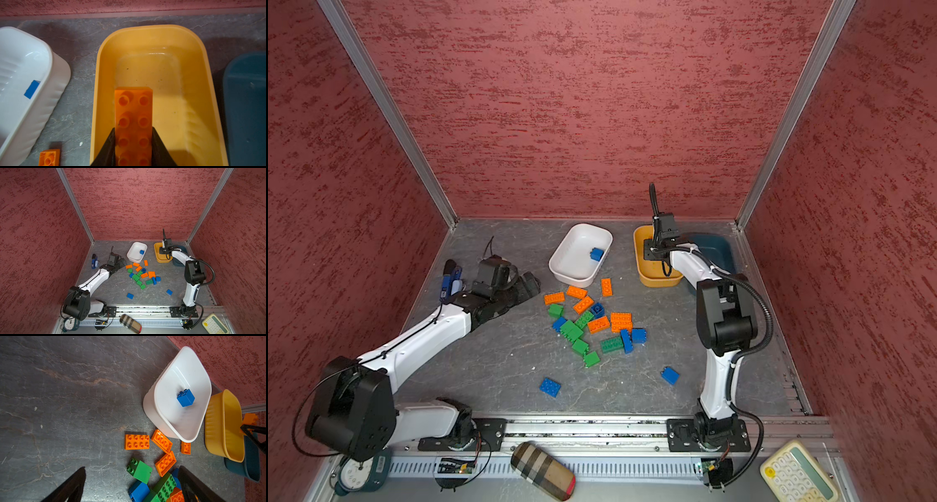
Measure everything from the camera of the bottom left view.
Question: Whats the length of the square green lego @ (139,470)
Answer: around 50 mm

